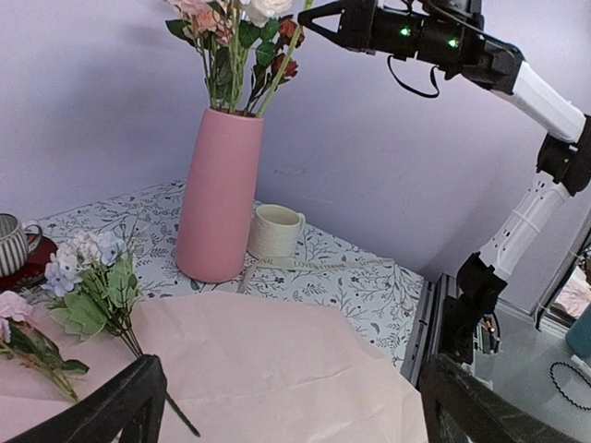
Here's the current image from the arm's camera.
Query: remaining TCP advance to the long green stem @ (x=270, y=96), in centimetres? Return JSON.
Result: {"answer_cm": 39.9}
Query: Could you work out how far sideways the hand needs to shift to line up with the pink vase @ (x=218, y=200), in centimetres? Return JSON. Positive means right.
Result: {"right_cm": -10.7}
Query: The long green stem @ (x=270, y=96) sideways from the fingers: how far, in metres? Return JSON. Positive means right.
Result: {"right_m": -0.034}
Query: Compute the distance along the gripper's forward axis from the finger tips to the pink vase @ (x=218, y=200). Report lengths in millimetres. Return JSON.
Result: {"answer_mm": 344}
